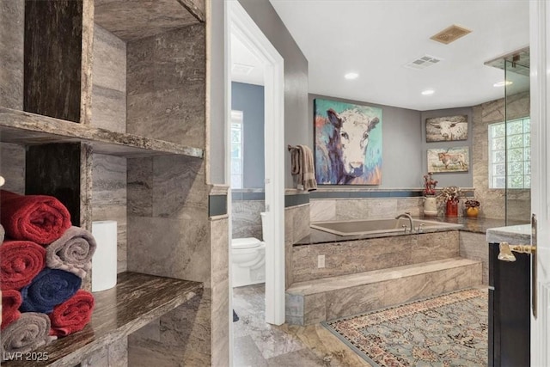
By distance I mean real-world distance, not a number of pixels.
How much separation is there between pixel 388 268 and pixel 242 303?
154 cm

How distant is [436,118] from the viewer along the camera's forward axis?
517 cm

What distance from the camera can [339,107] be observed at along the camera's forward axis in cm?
447

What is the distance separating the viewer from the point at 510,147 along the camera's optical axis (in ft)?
6.94

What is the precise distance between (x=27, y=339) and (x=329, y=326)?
2198 millimetres

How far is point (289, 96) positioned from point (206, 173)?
1842 mm

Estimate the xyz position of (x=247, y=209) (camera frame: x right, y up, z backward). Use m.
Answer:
(-0.35, -0.33, -3.67)

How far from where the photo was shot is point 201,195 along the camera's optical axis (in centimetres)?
97

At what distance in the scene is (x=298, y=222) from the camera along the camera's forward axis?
2857mm

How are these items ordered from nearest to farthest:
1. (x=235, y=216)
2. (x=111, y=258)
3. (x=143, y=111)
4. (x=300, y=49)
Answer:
(x=111, y=258) → (x=143, y=111) → (x=300, y=49) → (x=235, y=216)

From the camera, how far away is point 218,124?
1239mm

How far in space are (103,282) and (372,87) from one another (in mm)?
4071

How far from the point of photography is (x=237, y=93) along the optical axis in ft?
12.9

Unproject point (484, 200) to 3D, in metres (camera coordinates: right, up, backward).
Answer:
(3.51, -0.29, -4.84)

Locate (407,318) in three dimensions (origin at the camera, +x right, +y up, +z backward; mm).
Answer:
(1130, -1149, -2459)

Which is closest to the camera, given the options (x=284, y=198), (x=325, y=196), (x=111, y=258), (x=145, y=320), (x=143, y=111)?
(x=145, y=320)

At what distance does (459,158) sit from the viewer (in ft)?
16.4

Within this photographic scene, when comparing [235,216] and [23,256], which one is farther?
[235,216]

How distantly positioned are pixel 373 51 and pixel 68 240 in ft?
10.4

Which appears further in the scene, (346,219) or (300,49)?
(346,219)

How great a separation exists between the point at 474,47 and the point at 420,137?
252cm

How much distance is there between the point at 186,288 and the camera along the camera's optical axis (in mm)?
916

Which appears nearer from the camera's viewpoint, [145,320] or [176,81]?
[145,320]
